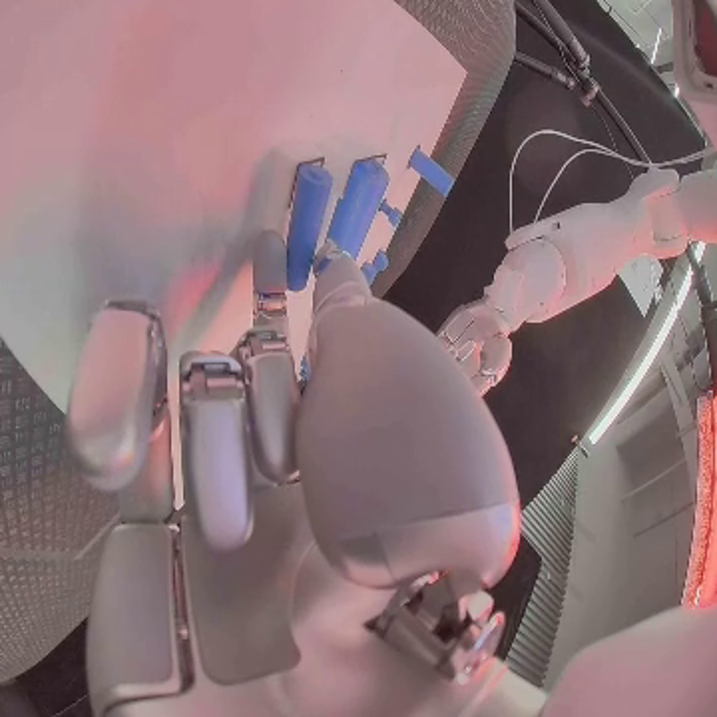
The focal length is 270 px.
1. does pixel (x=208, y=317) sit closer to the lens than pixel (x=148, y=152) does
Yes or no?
No.
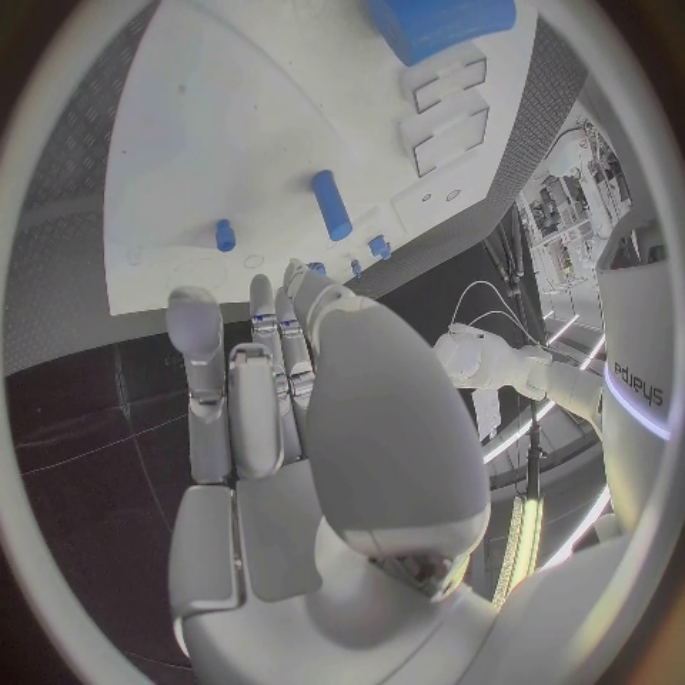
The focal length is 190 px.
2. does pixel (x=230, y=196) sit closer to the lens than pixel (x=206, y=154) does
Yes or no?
No.
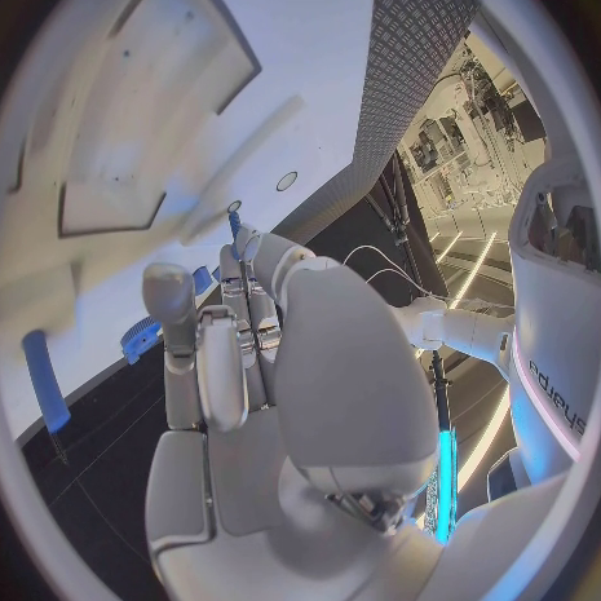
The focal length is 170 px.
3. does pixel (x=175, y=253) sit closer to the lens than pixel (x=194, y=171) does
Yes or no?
No.
